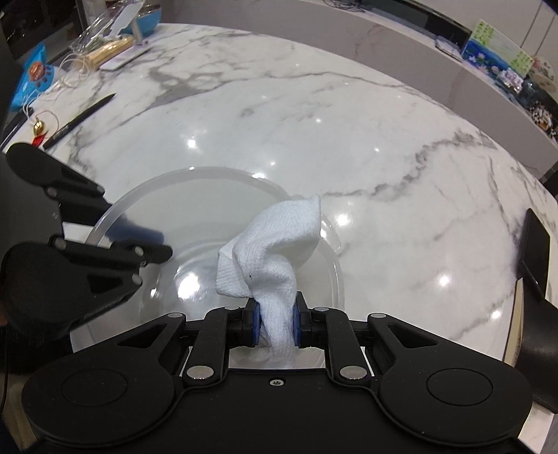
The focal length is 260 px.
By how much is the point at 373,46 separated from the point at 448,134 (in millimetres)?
1056

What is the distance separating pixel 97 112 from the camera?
0.960ft

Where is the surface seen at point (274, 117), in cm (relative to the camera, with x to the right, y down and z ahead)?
(-0.3, -14.4, 29.7)

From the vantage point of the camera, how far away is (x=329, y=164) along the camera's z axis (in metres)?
0.27

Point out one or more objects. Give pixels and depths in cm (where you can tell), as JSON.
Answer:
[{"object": "white cloth", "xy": [276, 258], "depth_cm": 11.9}, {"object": "loose white cord", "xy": [75, 72]}, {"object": "blue packet", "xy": [33, 79]}]

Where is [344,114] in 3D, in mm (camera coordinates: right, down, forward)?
(89, -161, 313)

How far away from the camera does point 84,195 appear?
0.438 feet

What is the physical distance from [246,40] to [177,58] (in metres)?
0.14

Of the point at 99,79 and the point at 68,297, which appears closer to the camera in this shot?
the point at 68,297

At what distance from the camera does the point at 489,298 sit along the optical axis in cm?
21.4

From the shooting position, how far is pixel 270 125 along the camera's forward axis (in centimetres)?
29.0

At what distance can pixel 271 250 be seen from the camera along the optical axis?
11.8 cm

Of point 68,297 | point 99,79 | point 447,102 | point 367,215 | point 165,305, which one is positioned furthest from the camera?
point 447,102

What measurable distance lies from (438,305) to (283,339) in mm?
179

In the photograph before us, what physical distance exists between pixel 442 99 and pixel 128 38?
1.36m

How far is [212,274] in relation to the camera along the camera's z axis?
206mm

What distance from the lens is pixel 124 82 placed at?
0.33 m

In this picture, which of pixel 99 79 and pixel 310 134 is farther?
pixel 99 79
